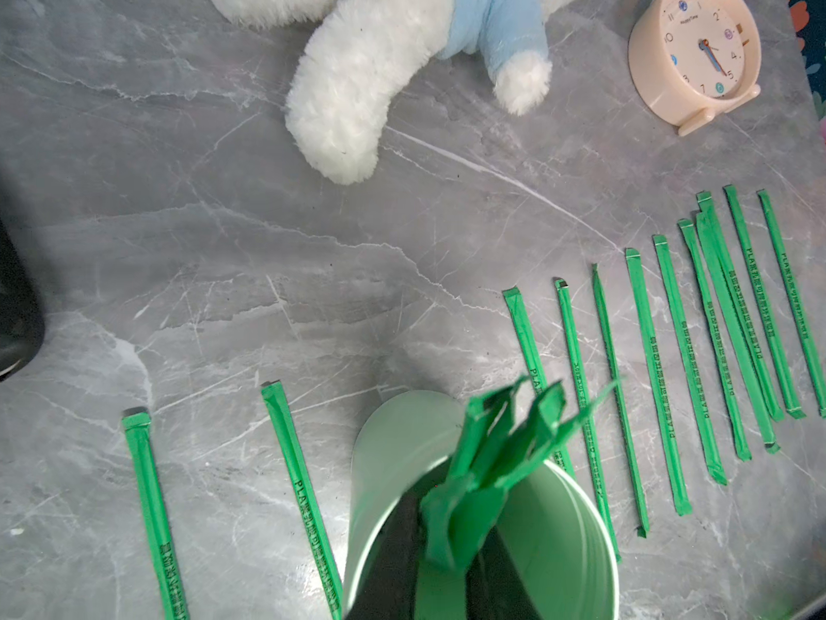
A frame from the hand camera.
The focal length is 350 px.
Shift needed to aim at the white plush toy located at [376, 40], excluding any forward motion in centimeters? I'd say 4.4 centimeters to the left and 13.2 centimeters up.
Measured only along the gripper's pointing direction, how far away from the fingertips is the white plush toy located at [376, 40] in centimeters? 20.1 centimeters in the pointing direction.
